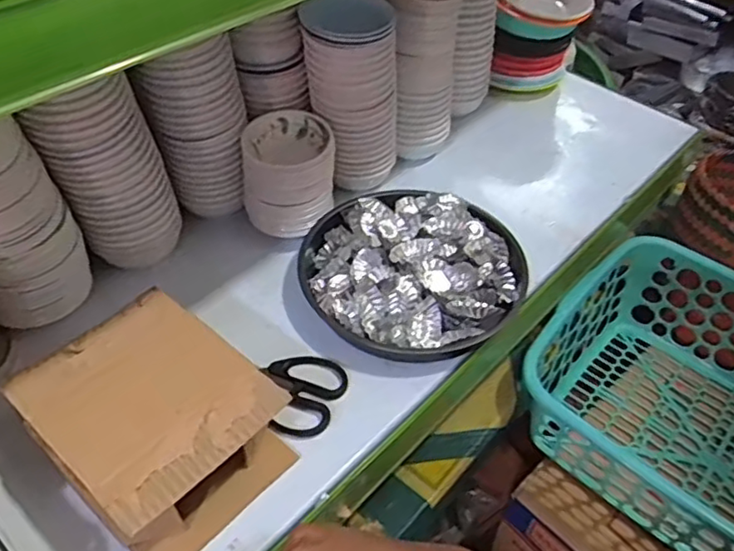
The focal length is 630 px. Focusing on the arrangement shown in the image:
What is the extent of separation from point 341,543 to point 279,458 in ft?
0.518

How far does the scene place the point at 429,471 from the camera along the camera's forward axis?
0.637m

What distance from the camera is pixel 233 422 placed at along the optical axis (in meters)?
0.437

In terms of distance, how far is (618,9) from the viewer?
7.543ft

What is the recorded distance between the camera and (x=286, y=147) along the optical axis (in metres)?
0.653

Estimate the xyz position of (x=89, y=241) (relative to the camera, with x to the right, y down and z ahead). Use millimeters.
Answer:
(-253, -31, 601)

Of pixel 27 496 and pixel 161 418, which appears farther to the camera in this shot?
pixel 27 496

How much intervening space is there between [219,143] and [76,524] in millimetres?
344

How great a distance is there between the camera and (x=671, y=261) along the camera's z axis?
0.783 metres

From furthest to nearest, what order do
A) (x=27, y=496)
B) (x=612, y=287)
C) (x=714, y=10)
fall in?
(x=714, y=10) → (x=612, y=287) → (x=27, y=496)

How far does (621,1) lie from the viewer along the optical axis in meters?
2.277

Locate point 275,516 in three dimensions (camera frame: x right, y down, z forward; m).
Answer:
(-0.067, 0.178, 0.475)

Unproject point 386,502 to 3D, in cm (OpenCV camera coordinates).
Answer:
(2.0, 22.3, 62.5)

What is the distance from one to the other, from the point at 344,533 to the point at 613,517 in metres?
0.450

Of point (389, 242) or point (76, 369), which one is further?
point (389, 242)

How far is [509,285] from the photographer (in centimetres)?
60.5

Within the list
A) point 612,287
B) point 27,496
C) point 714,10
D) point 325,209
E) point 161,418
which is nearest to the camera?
point 161,418

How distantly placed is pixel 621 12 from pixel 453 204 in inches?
79.16

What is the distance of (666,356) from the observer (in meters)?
0.834

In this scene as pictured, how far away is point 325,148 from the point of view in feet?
2.035

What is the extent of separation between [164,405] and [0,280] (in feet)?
0.646

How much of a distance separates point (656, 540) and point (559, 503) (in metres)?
0.106

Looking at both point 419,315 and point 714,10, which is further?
point 714,10
